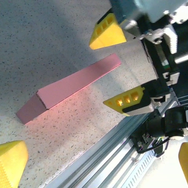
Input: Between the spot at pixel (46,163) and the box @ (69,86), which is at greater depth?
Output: the spot at pixel (46,163)
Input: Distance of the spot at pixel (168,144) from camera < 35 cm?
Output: nope
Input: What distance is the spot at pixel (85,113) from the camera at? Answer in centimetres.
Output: 39.5 cm
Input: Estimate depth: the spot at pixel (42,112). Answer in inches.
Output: 8.6 in
